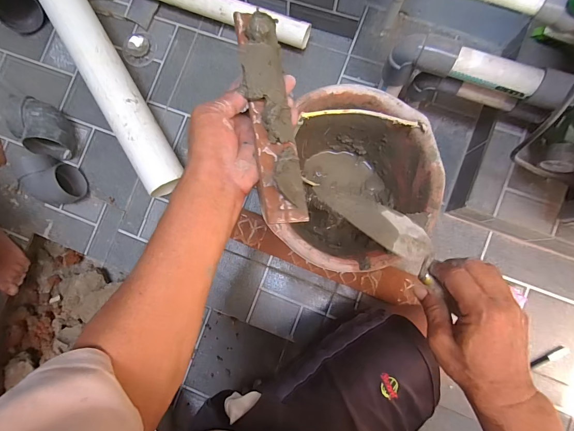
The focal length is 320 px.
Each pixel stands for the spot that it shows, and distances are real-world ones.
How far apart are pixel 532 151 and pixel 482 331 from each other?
41.7 centimetres

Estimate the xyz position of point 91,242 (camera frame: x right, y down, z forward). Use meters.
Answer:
(-0.453, 0.063, 0.703)

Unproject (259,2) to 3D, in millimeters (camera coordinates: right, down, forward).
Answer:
(-65, -475, 740)

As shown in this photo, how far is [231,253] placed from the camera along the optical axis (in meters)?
0.687

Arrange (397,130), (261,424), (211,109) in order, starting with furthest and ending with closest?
(397,130) → (261,424) → (211,109)

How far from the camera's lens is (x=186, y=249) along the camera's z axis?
0.984 feet

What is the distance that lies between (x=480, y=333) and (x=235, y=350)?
0.577 metres

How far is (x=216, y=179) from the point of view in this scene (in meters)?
0.315

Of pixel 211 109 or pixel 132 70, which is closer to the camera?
pixel 211 109

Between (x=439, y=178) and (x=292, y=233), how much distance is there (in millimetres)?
236

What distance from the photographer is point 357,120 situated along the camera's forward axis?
0.596 m

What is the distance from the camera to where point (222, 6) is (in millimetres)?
709

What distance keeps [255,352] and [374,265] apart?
406mm

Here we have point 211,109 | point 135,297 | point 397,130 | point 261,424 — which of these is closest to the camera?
point 135,297

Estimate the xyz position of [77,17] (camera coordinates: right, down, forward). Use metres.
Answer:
(-0.433, -0.405, 0.649)

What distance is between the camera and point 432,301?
36.0 centimetres

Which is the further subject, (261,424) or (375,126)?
(375,126)

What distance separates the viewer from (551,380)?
0.646 meters

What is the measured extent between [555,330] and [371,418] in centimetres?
47.4

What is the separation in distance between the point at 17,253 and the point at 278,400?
67.9cm

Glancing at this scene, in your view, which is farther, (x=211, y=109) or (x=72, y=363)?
(x=211, y=109)

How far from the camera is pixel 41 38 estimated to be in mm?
783

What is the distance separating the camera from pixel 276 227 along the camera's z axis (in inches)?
19.50
